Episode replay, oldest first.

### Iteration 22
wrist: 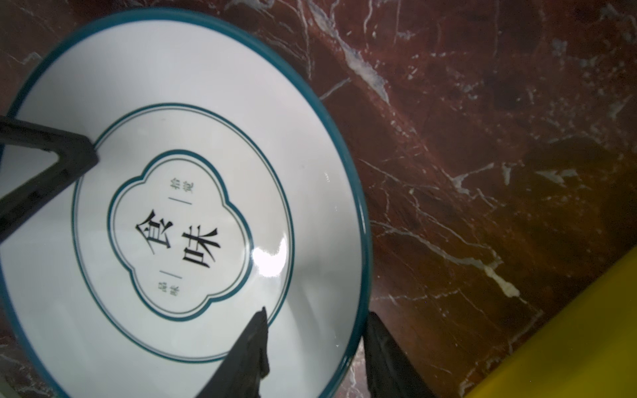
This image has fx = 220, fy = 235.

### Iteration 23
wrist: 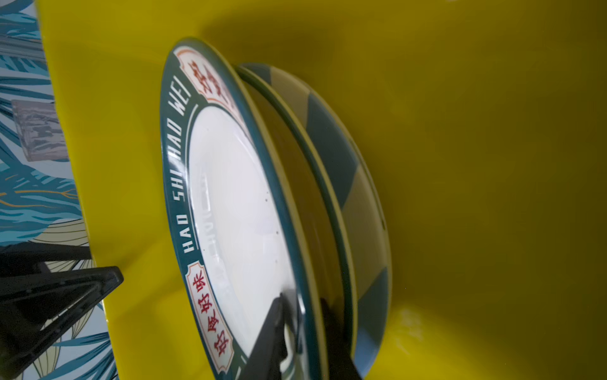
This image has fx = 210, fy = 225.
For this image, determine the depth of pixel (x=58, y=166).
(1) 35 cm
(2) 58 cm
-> 2
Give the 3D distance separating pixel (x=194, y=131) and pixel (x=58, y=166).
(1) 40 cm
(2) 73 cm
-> 2
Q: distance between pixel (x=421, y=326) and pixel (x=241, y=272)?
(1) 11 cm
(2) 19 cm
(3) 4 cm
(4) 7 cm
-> 1
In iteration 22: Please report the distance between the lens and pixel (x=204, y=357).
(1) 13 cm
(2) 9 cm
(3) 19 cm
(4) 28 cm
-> 1
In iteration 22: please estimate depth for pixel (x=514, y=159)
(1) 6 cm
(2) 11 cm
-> 2
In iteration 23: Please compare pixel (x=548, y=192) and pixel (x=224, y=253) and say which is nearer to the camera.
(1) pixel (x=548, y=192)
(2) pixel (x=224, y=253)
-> 1
